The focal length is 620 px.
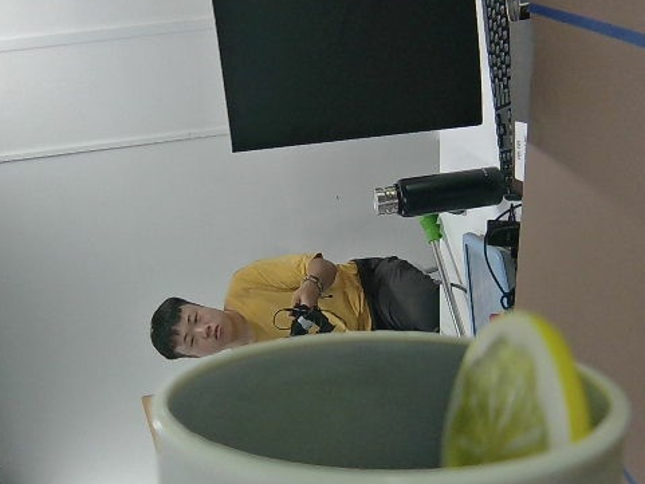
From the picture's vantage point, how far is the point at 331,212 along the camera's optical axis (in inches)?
112.23

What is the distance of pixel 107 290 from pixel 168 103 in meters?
0.908

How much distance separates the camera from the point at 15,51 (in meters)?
2.441

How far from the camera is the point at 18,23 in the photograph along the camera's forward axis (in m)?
2.408

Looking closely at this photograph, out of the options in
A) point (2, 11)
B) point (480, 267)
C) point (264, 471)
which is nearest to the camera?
point (264, 471)

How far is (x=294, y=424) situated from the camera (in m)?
0.149

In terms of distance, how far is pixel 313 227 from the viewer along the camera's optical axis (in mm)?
2866

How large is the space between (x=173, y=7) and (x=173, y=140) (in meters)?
0.525

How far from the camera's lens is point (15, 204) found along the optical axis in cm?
264.6

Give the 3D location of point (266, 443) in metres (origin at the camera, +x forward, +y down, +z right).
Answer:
(0.147, 0.048, -0.013)

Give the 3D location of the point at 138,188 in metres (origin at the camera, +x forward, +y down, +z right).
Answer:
(2.690, -0.232, -0.796)

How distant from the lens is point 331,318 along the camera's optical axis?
6.956 ft

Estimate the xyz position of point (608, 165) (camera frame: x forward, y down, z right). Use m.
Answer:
(0.569, -0.070, 0.262)

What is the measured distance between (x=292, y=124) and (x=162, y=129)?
2.000 meters

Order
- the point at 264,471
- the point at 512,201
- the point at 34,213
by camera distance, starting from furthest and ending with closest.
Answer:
the point at 34,213 → the point at 512,201 → the point at 264,471

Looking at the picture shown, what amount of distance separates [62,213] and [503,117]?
2194 millimetres

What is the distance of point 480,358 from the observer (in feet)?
0.451

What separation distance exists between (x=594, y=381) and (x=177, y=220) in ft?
8.814

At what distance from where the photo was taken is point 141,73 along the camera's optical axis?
252.7 cm

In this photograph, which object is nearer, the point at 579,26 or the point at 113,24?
the point at 579,26

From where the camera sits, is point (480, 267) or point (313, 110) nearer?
point (313, 110)

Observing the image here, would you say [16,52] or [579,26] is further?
[16,52]

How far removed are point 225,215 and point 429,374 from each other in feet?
8.807
